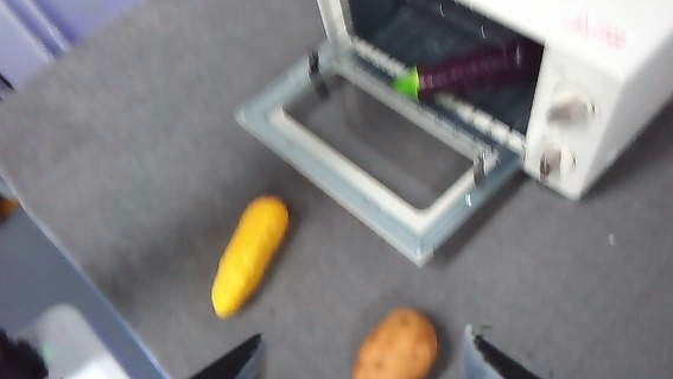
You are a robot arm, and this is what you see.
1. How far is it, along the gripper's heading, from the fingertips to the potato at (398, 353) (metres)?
Approx. 0.282 metres.
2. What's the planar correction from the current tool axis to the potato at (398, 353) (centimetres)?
The gripper should go 2.6 centimetres to the right and 18.4 centimetres down.
